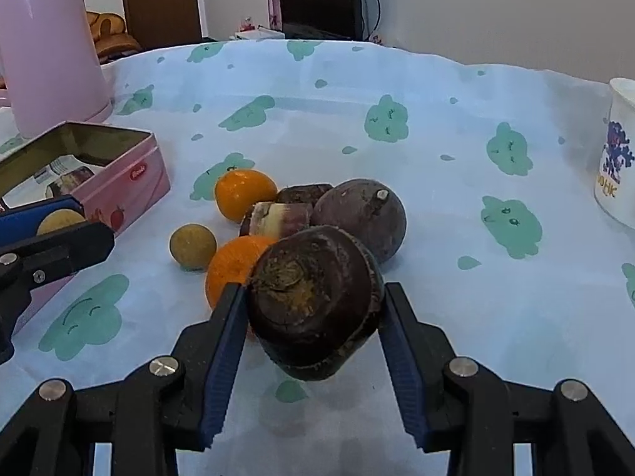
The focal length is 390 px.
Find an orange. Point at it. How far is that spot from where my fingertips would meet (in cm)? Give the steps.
Where the fingertips would meet: pixel (314, 299), depth ~ 12.9 cm
Orange: pixel (241, 187), depth ~ 24.3 cm
Ahead = object depth - fingertip depth = 24.3 - 12.9 = 11.4 cm
Right of the fingertips ~ -4.6 cm
Down from the fingertips ~ -4.0 cm
Total distance = sqrt(ahead**2 + right**2 + down**2) = sqrt(11.4**2 + (-4.6)**2 + (-4.0)**2) = 12.9 cm
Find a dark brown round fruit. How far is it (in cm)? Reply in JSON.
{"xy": [313, 289], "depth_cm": 10.3}
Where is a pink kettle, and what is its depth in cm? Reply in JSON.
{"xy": [53, 74], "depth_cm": 36.6}
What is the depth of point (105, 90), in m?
0.445
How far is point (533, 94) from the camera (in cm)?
32.6
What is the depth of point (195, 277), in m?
0.213
